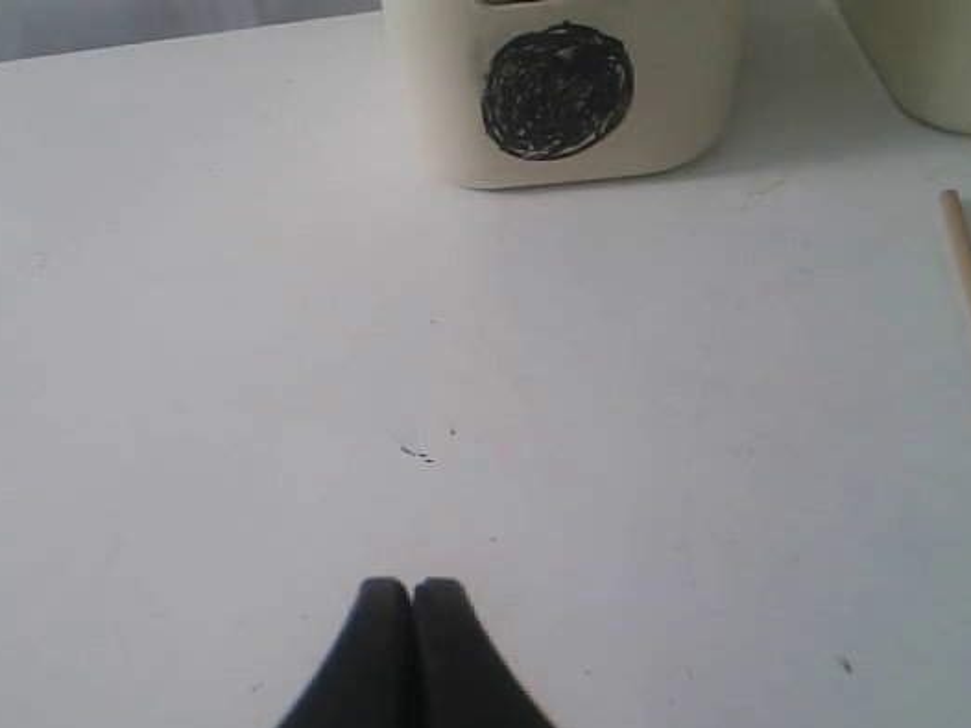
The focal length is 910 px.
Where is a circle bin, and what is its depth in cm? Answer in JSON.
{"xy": [558, 93], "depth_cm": 38.9}
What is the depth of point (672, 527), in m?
0.281
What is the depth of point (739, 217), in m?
0.401
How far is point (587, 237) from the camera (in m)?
0.408
